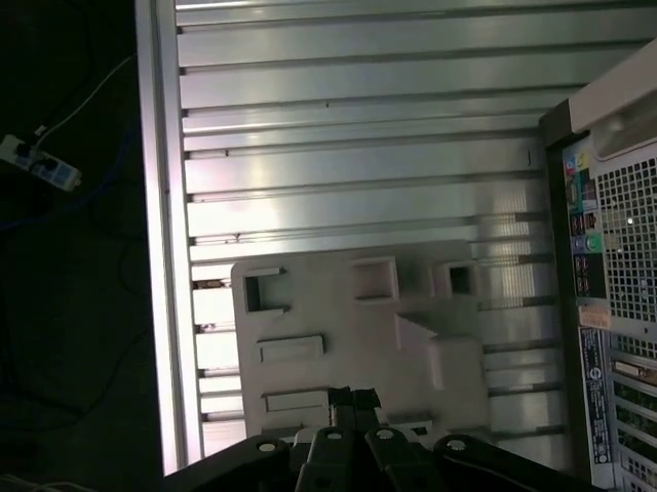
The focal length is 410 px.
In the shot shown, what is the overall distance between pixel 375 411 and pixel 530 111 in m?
0.349

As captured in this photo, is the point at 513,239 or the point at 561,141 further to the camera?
the point at 513,239

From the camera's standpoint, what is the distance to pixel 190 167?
37.0cm

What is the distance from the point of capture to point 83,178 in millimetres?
1195

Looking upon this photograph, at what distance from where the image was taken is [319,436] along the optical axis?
11.3 cm

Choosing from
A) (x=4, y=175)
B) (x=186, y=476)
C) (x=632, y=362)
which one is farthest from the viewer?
(x=4, y=175)

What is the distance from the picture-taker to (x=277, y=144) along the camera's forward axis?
37.4cm

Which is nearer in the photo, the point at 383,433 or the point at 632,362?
the point at 383,433

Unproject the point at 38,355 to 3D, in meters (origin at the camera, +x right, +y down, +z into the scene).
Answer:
(-0.842, 0.303, 1.165)

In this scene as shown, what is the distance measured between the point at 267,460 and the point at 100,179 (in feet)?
4.284

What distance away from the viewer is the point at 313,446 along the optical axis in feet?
0.353

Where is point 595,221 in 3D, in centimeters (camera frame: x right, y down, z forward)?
(21.6, -2.4, 32.5)

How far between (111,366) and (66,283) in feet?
0.909

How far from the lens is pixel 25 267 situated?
1171 mm

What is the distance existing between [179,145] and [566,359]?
0.396 m

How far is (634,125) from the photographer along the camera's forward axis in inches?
10.98

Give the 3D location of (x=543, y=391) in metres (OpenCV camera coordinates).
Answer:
(0.199, 0.129, 0.372)

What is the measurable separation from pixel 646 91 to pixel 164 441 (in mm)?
450

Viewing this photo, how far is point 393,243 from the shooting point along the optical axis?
37.2 cm

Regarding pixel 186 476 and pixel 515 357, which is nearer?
pixel 186 476

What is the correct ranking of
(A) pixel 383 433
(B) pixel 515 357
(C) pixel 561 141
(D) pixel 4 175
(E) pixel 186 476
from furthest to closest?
(D) pixel 4 175
(B) pixel 515 357
(C) pixel 561 141
(A) pixel 383 433
(E) pixel 186 476

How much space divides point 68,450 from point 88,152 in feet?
2.875

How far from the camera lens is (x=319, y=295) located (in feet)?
1.187
